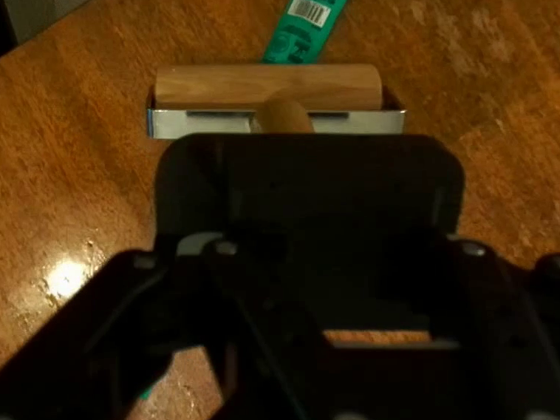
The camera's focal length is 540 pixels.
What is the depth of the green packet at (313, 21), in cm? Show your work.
Actual span ≈ 2.7 cm
Opposite edges: (285, 9), (330, 29)
Apparent span = √((330 - 285)² + (29 - 9)²) = 49 px
Distance = focal length × actual span / apparent span = 540 × 2.7 / 49 = 29.8 cm
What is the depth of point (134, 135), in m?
0.315
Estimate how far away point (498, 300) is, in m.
0.099
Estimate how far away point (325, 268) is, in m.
0.142
